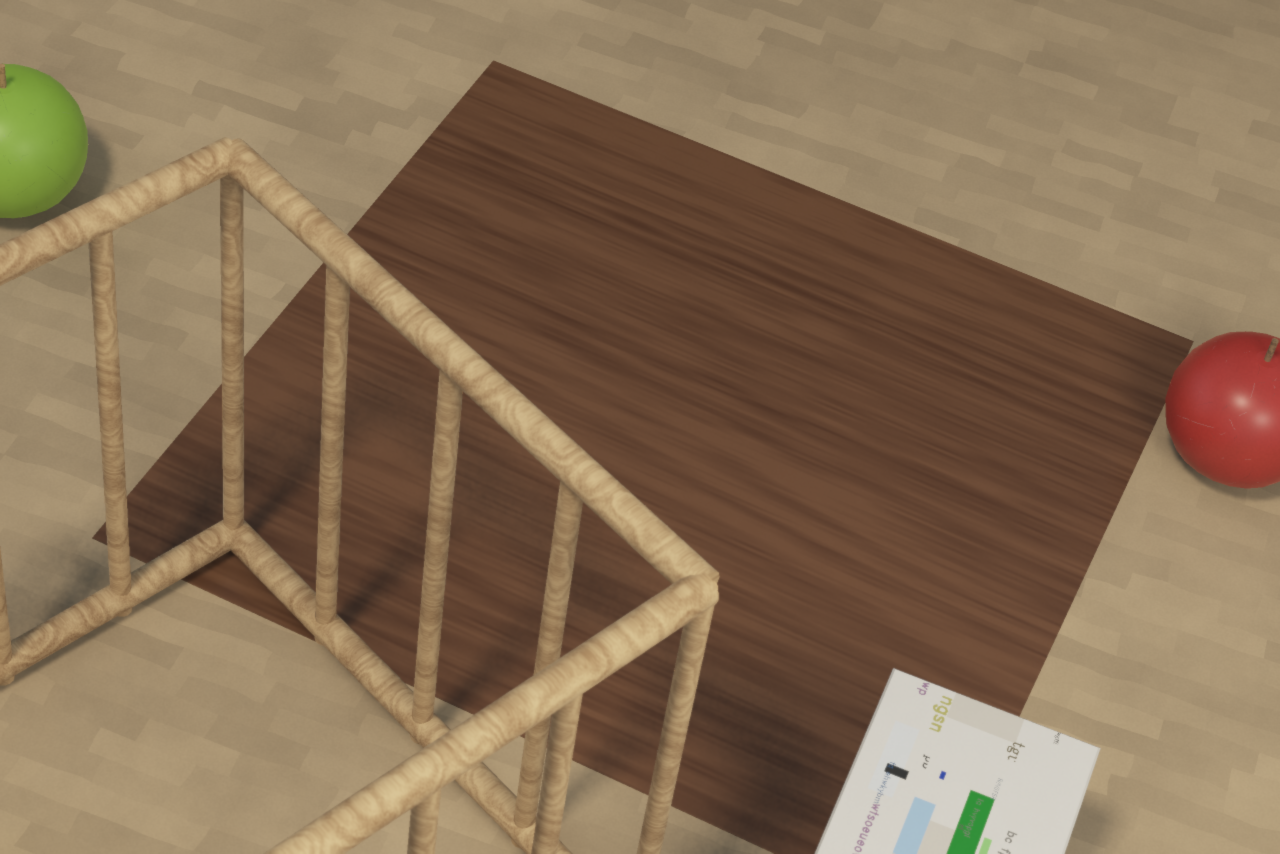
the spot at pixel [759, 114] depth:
1100 millimetres
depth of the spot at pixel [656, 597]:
675 millimetres
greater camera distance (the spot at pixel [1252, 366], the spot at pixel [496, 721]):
the spot at pixel [1252, 366]
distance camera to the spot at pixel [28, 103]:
974 millimetres
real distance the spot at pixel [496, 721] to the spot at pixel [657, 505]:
311 millimetres
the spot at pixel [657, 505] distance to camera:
947 millimetres
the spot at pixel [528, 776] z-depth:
812 millimetres
